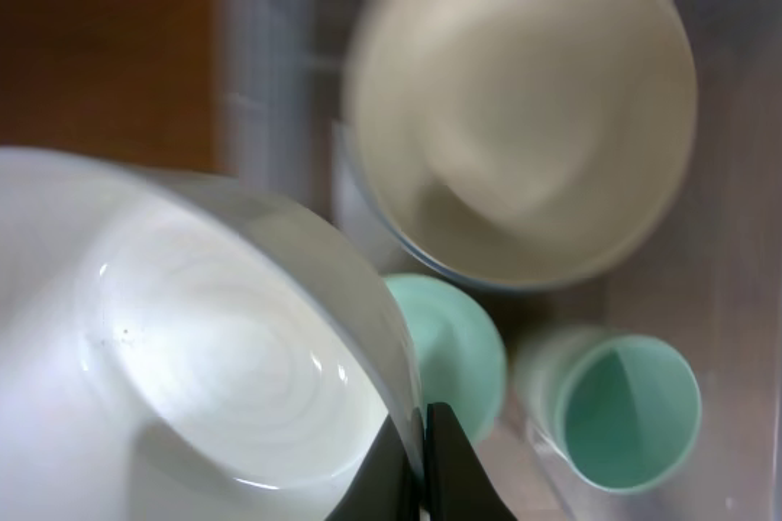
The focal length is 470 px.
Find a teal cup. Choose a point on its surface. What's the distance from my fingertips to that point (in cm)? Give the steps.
Where the fingertips would meet: pixel (421, 428), depth ≈ 9.5 cm
Teal cup: pixel (606, 384), depth ≈ 28.5 cm
Forward = object depth - fingertip depth = 28.5 - 9.5 = 19.0 cm
Right of the fingertips ≈ 11.1 cm
Down from the fingertips ≈ 4.1 cm
Distance = √(forward² + right² + down²) = √(19.0² + 11.1² + 4.1²) = 22.4 cm
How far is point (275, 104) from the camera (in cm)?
32.1
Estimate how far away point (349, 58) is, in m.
0.327
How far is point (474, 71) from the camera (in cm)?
31.2
